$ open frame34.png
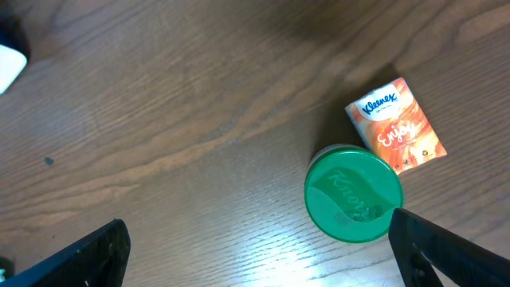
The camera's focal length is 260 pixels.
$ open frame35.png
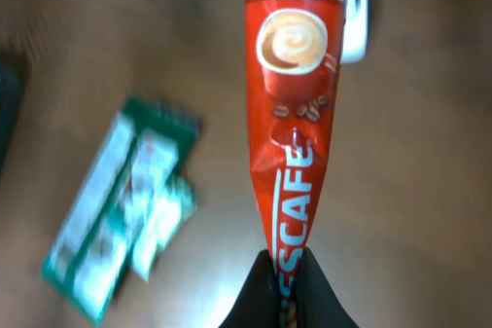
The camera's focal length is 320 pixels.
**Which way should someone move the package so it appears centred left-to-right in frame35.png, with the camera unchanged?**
Right.

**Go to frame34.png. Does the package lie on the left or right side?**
Right.

